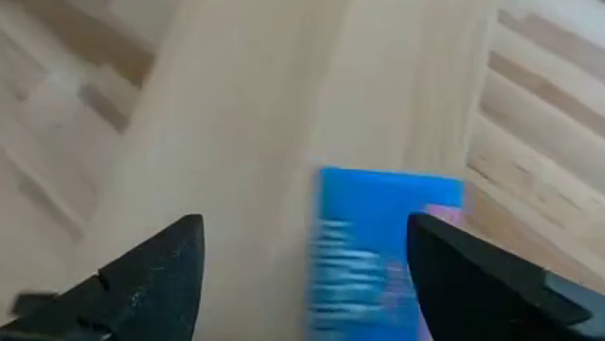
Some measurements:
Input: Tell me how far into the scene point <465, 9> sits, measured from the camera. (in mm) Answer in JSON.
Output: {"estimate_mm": 287}
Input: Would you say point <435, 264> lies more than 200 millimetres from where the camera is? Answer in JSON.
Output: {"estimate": false}
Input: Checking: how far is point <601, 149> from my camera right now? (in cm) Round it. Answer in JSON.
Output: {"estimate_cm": 41}
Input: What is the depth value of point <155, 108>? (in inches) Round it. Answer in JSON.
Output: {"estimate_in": 11}
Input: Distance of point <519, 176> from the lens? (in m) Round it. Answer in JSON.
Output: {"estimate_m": 0.41}
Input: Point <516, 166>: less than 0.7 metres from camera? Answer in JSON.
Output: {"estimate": true}
